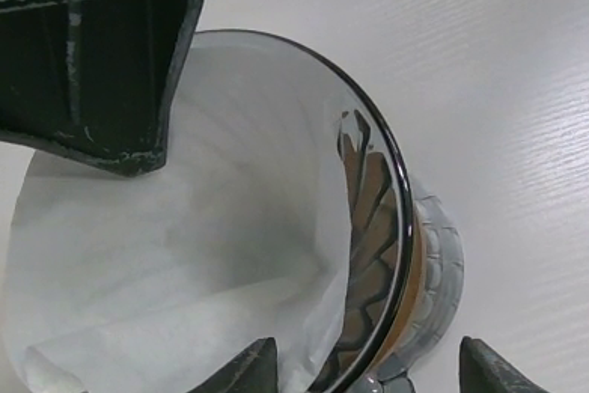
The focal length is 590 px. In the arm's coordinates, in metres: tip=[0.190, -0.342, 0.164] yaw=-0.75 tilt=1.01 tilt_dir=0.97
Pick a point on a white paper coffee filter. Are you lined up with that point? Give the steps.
White paper coffee filter: pixel (148, 277)
Where the gripper would land, going straight down: (374, 351)
Error right in the picture ≈ -0.071 m
Error up in the picture ≈ 0.022 m
Picture right, in the arm's axes = (cos(yaw), sin(yaw)) = (cos(-0.75), sin(-0.75)) = (0.732, -0.682)
Picture up, in the arm's axes = (-sin(yaw), cos(yaw)) = (0.682, 0.732)
Move = error right · picture right + error up · picture up = -0.071 · (0.732, -0.682) + 0.022 · (0.682, 0.732) = (-0.037, 0.065) m
New position = tip + move = (0.190, -0.342) + (-0.037, 0.065) = (0.153, -0.277) m
Length of the move = √((-0.037)² + 0.065²) = 0.075 m
Lined up (within 0.02 m)? 0.075 ≥ 0.02, so no
